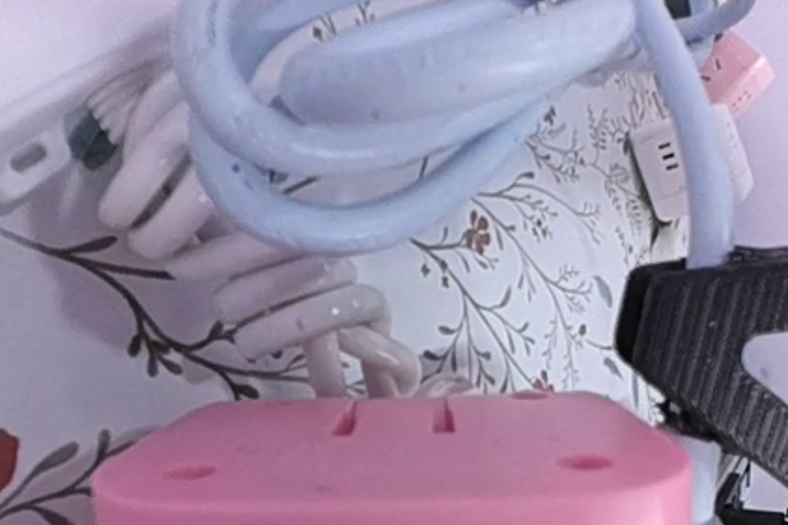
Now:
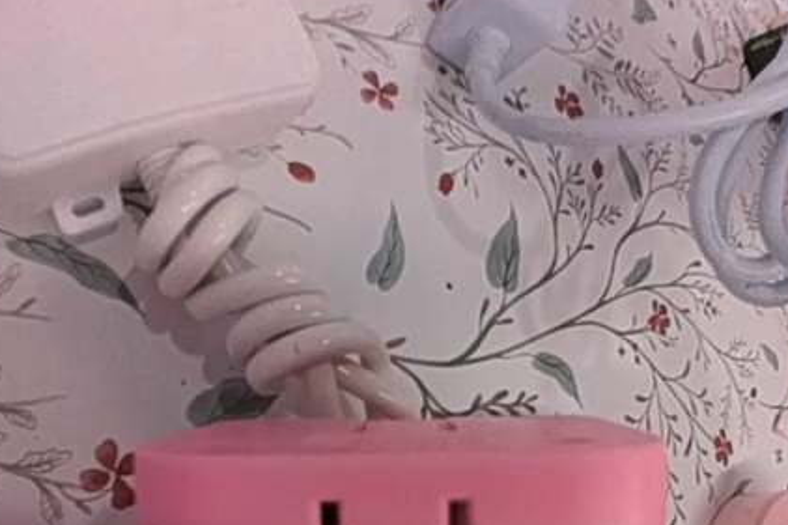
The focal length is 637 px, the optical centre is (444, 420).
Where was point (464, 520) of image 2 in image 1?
moved
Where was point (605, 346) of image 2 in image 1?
[407, 262]
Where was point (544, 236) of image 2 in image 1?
hidden
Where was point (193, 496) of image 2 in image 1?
moved
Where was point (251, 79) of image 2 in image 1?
out of view
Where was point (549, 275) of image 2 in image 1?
hidden
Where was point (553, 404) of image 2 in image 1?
hidden
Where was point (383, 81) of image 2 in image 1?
out of view
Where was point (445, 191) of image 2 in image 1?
hidden
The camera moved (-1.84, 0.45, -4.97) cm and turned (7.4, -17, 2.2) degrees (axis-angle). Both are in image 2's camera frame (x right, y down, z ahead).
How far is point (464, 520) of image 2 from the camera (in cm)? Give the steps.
In image 1: it moved, so can't triangulate
Depth ≈ 6.2 cm
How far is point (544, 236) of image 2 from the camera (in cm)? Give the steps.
In image 1: hidden, so can't triangulate
Depth ≈ 21.4 cm
